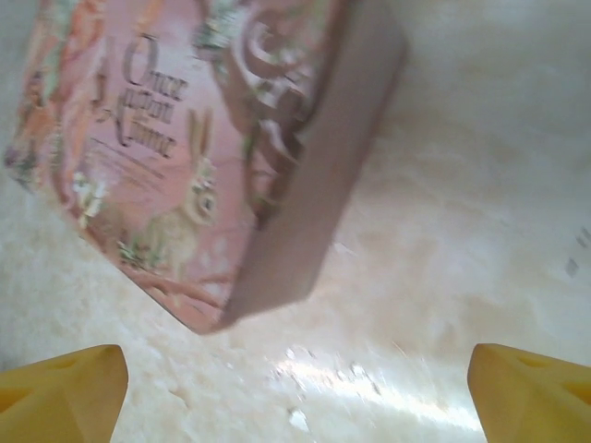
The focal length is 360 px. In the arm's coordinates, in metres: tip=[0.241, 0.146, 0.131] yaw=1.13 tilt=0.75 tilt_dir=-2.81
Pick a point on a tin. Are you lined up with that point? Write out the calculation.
Tin: at (185, 148)
Going straight down, the gripper lands at: (418, 301)
Error right in the image ≈ -0.085 m
Error up in the image ≈ 0.076 m
Image right, in the arm's axes = (cos(yaw), sin(yaw)) = (cos(1.13), sin(1.13)) = (0.427, 0.904)
Image up, in the arm's axes = (-sin(yaw), cos(yaw)) = (-0.904, 0.427)
Move = error right · image right + error up · image up = -0.085 · (0.427, 0.904) + 0.076 · (-0.904, 0.427) = (-0.105, -0.044) m
Target = tip + move = (0.241, 0.146) + (-0.105, -0.044) = (0.136, 0.102) m
Length of the move = √((-0.105)² + (-0.044)²) = 0.114 m
Lined up (within 0.02 m)? 0.114 ≥ 0.02, so no
